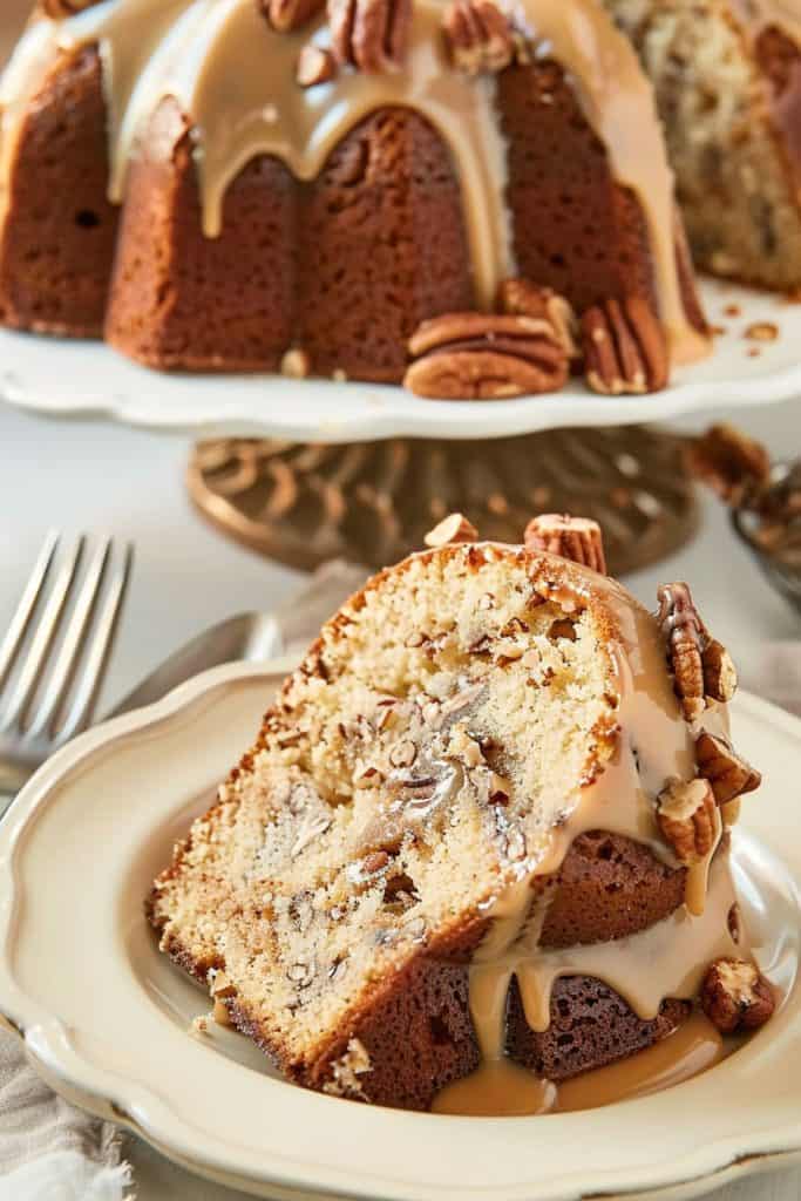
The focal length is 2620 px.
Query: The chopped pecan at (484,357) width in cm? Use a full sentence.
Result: A grasp on the chopped pecan at (484,357) requires a jaw opening of about 1.7 cm.
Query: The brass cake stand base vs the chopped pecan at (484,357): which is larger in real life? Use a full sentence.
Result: Measured along its longest side, the larger of the chopped pecan at (484,357) and the brass cake stand base is the brass cake stand base.
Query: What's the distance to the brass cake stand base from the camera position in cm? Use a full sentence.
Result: The brass cake stand base is at a depth of 61.6 cm.
